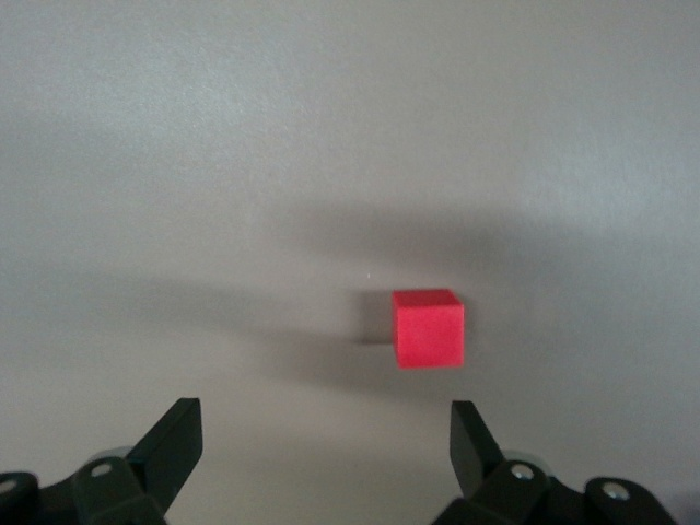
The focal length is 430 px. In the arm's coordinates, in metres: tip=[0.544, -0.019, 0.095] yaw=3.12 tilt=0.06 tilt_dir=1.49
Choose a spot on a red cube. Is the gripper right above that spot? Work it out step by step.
Red cube: at (429, 316)
Where the gripper would land: (337, 347)
Offset right in the image ≈ 0.049 m
Offset up in the image ≈ 0.029 m
Image right, in the arm's axes = (cos(yaw), sin(yaw)) = (cos(3.12), sin(3.12)) = (-1.000, 0.022)
Image up, in the arm's axes = (-sin(yaw), cos(yaw)) = (-0.022, -1.000)
Move = offset right * image right + offset up * image up = 0.049 * (-1.000, 0.022) + 0.029 * (-0.022, -1.000) = (-0.050, -0.028) m
New position = tip + move = (0.544, -0.019) + (-0.050, -0.028) = (0.494, -0.047) m
Distance to move = sqrt((-0.050)^2 + (-0.028)^2) = 0.057 m
Lined up (within 0.02 m)? 0.057 >= 0.02, so no
